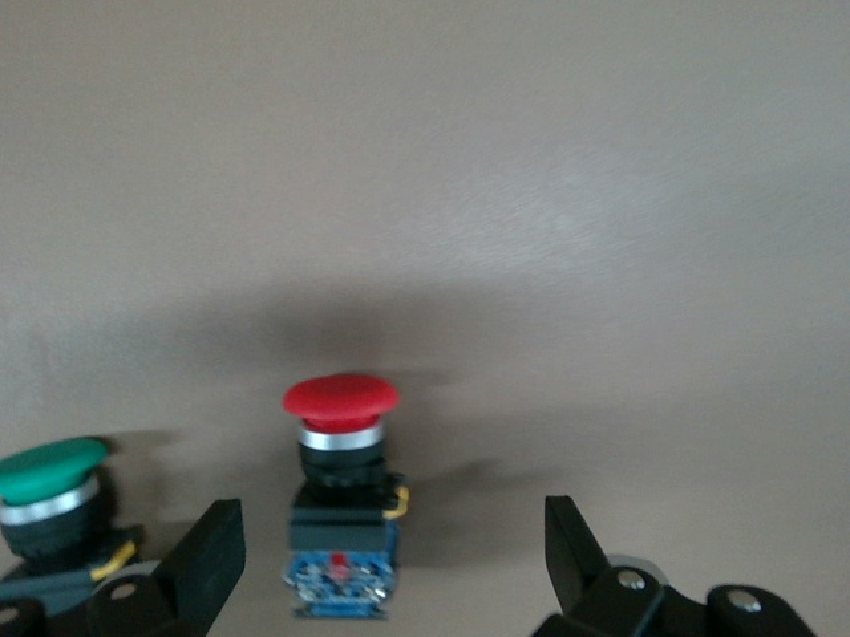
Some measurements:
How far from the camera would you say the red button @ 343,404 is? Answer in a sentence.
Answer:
Looking through the camera, the red button @ 343,404 is about 17.5 cm away.
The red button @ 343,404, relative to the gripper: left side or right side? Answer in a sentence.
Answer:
To bring the tool in line with the red button @ 343,404, nudge it left.
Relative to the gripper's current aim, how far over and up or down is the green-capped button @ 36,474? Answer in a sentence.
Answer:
To face the green-capped button @ 36,474 head-on, the hand should translate 12.6 cm left and 0.4 cm up.
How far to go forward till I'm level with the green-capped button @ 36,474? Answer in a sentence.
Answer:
Looking down the gripper's axis, the fingertips are behind the green-capped button @ 36,474 by 1.6 cm.
